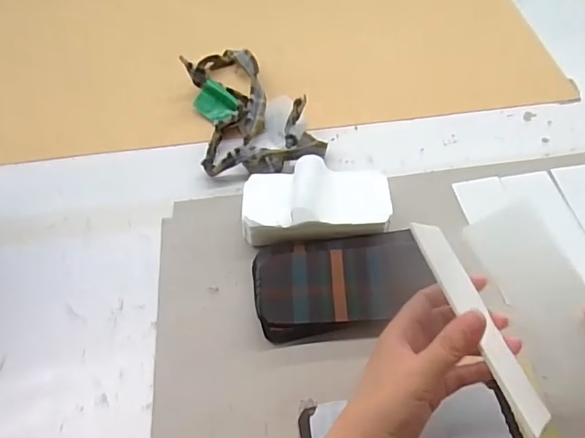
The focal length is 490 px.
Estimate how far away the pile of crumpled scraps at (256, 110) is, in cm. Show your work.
Endpoints: (243, 48), (269, 172)
Physical size ~ 15.9 cm
Apparent size = sqrt((269 - 243)**2 + (172 - 48)**2) = 127 px
Distance = focal length * physical size / apparent size = 490 * 15.9 / 127 = 61.3 cm
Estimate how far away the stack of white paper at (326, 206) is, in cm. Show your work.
Endpoints: (241, 206), (390, 190)
Physical size ~ 15.3 cm
Apparent size = sqrt((390 - 241)**2 + (206 - 190)**2) = 150 px
Distance = focal length * physical size / apparent size = 490 * 15.3 / 150 = 50.0 cm
